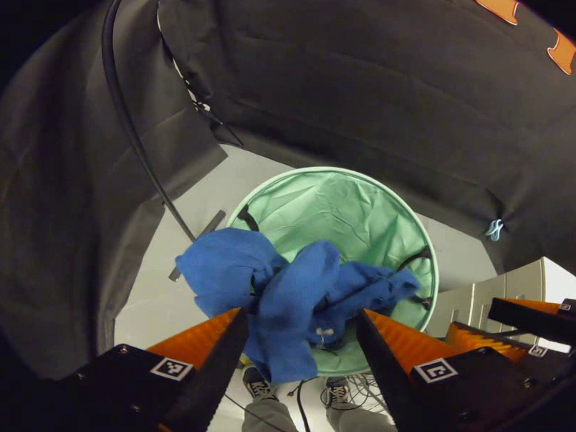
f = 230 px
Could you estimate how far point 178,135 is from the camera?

roughly 0.716 metres

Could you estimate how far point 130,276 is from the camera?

roughly 0.742 metres

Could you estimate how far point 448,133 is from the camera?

roughly 0.551 metres

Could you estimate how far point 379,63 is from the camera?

roughly 0.452 metres

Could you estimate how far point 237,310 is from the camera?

roughly 0.147 metres

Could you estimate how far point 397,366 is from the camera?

roughly 0.076 metres

